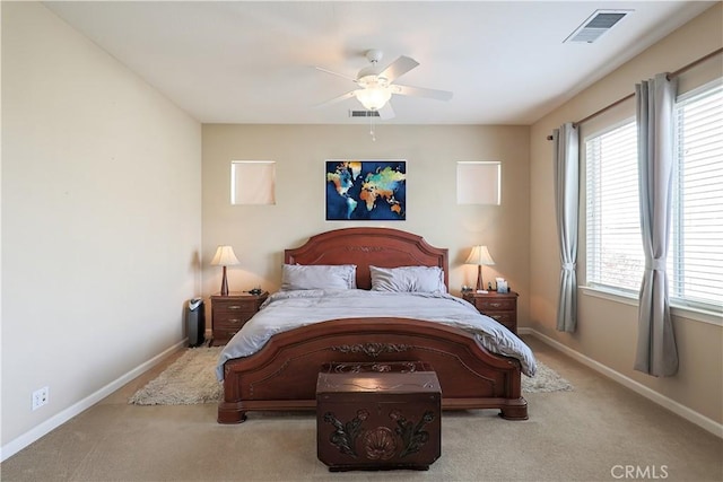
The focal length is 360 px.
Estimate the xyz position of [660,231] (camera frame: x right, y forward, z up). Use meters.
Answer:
(2.16, 2.60, 0.07)

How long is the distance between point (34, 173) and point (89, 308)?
3.51ft

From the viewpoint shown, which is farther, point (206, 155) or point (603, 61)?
point (206, 155)

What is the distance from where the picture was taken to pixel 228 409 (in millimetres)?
2492

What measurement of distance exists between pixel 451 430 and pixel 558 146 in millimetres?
3215

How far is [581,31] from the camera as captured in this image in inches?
102

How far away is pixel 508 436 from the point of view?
2328mm

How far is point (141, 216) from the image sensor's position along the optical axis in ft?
11.3

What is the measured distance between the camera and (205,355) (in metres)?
3.93

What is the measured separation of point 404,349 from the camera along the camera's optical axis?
253 centimetres

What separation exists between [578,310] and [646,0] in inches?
108

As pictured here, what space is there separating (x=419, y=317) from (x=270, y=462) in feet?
4.54

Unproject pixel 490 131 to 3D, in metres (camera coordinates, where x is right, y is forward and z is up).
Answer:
(1.73, 4.80, 1.46)

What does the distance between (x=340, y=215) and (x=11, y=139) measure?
3.19m

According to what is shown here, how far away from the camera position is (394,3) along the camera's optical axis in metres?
2.31

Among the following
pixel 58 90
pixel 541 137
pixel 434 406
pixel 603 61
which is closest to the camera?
pixel 434 406

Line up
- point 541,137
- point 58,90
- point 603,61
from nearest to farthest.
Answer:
point 58,90
point 603,61
point 541,137

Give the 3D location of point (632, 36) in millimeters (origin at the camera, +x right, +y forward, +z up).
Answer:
(2033, 2701, 1537)

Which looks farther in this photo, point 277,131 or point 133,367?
point 277,131

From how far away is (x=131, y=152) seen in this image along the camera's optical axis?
10.8 feet

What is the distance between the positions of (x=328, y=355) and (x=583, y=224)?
299 cm

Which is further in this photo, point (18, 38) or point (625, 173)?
point (625, 173)

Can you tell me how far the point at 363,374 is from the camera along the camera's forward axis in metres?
2.21
